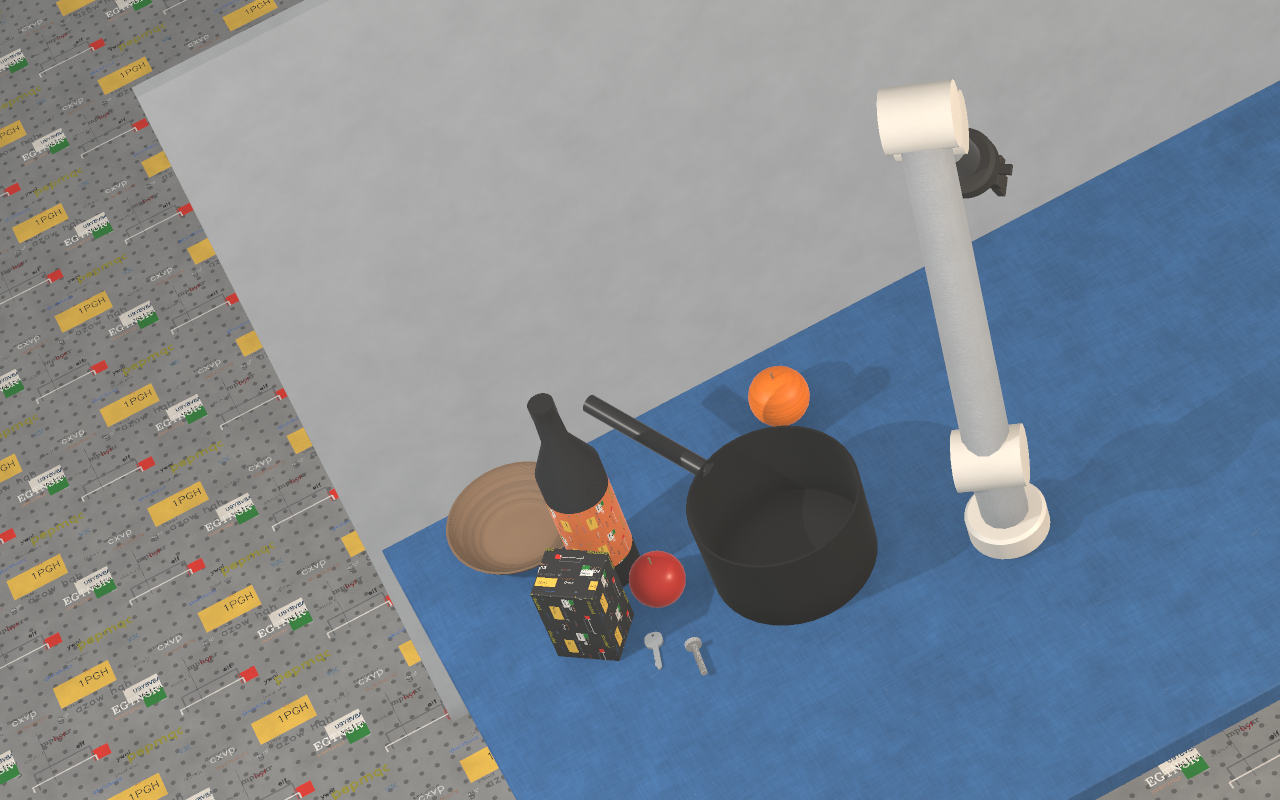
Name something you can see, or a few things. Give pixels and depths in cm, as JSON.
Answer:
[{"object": "pot", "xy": [772, 517], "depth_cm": 418.0}, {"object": "box", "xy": [582, 604], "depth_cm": 403.3}]

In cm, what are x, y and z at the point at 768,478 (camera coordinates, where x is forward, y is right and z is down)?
(418.0, 14.8, 9.1)

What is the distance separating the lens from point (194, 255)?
5858mm

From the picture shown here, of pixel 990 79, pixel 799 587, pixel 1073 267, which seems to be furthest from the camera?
pixel 990 79

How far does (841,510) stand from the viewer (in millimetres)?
4162

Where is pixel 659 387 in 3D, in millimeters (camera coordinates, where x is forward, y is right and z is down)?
(4855, 26, -17)

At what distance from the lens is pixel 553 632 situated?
4096 mm

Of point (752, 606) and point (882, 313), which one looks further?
point (882, 313)

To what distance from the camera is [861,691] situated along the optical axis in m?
3.998

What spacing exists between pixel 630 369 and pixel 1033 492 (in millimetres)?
880

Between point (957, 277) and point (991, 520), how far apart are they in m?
0.344

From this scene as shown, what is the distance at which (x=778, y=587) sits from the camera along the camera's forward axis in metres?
4.024

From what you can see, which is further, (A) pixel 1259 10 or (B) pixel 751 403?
(A) pixel 1259 10

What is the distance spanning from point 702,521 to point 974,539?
0.311 metres

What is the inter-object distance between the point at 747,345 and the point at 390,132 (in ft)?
2.358

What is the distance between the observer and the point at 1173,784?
4764 mm

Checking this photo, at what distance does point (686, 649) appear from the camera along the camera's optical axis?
160.79 inches

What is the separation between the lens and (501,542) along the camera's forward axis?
4.258 meters
